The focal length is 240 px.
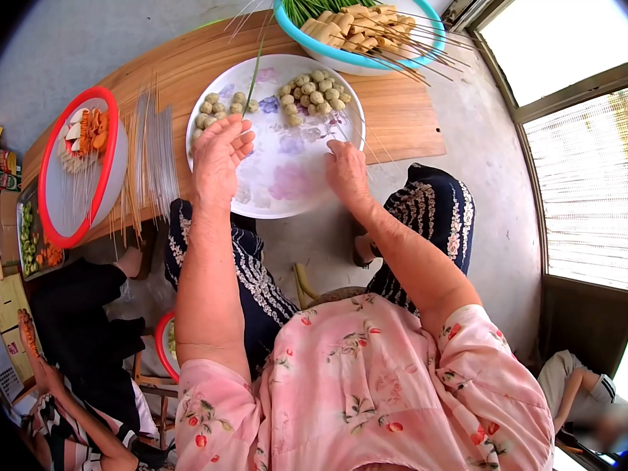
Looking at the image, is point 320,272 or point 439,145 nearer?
point 439,145

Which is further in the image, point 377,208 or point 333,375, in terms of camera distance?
point 377,208

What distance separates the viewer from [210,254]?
0.264 meters

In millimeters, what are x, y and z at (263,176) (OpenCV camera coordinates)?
(-98, -113, 447)

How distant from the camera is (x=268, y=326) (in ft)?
1.152

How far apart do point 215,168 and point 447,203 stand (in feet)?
1.093

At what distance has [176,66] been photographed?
1.376 feet

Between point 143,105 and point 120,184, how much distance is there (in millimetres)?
199

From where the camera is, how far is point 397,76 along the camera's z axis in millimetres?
428

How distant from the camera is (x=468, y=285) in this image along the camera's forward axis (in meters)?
0.260

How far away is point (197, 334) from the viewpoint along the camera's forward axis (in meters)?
0.244

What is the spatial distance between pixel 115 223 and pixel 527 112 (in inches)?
63.90

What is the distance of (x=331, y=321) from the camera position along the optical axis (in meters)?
0.352

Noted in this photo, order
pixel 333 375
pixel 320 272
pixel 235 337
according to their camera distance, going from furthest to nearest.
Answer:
pixel 320 272
pixel 235 337
pixel 333 375

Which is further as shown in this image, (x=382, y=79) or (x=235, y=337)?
(x=382, y=79)

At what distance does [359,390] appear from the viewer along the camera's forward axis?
8.75 inches

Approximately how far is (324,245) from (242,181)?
1.270 ft

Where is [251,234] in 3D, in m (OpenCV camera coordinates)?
(-0.120, -0.001, 0.450)

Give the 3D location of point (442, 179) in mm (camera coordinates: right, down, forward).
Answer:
(211, -93, 350)

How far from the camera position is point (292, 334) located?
318mm

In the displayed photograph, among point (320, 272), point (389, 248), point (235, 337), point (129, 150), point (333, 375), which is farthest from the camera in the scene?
point (320, 272)

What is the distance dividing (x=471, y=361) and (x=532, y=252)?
1138mm

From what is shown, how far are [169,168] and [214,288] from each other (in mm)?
327
